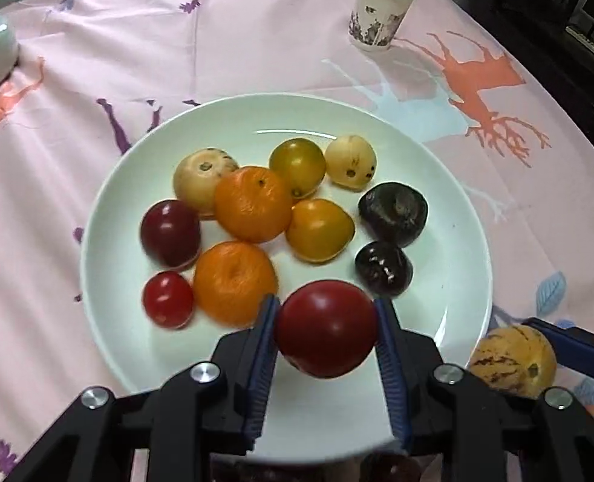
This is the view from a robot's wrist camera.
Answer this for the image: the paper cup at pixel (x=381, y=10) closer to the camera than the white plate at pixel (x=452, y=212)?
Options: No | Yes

No

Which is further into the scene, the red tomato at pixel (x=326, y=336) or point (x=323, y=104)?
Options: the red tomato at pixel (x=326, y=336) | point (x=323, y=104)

point (x=323, y=104)

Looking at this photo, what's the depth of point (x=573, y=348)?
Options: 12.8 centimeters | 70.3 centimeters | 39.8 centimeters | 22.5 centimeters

12.8 centimeters

